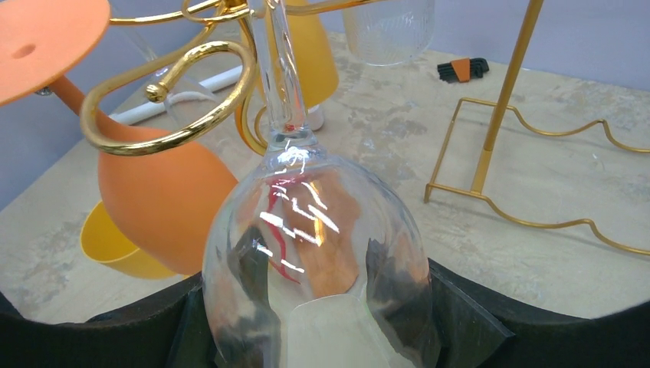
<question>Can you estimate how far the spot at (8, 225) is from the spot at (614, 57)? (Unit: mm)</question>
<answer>Approx. 977 millimeters</answer>
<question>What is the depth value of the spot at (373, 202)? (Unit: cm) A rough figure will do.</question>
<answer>Approx. 9 centimeters</answer>
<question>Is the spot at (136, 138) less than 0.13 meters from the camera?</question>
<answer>No</answer>
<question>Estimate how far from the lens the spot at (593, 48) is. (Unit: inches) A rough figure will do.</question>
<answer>Approx. 18 inches</answer>
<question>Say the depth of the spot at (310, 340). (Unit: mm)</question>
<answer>Approx. 74 millimeters</answer>
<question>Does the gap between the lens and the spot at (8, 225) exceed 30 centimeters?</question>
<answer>Yes</answer>
